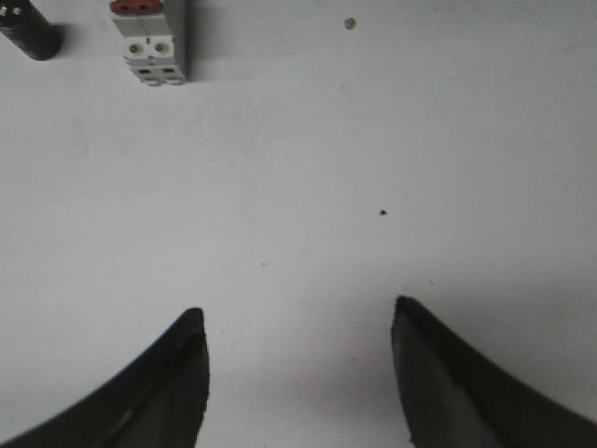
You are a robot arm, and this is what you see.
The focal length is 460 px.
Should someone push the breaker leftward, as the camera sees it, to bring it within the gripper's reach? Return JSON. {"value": "no"}
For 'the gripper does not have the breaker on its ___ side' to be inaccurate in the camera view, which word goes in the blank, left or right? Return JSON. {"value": "left"}
